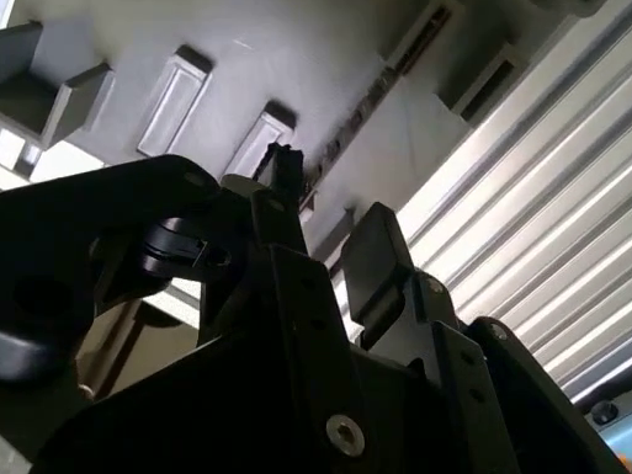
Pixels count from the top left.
<question>Please compare pixel (4, 324) and pixel (594, 447) and say which is nearer to the camera.</question>
<answer>pixel (4, 324)</answer>
<question>Please identify which of pixel (111, 411) and pixel (437, 19) is nearest the camera.</question>
<answer>pixel (111, 411)</answer>
<question>I need to know: is pixel (397, 447) over 2 inches from the camera? Answer yes or no.</question>
<answer>yes</answer>
<question>Could you estimate how far pixel (307, 304) is from the camera? Round it.</question>
<answer>3 inches</answer>
<question>Measure pixel (397, 447) to pixel (4, 324), straight line. Round it.</question>
<answer>2 inches</answer>
<question>Could you tell me how far apart pixel (594, 447) and pixel (307, 304) really are? Round it.</question>
<answer>2 inches</answer>
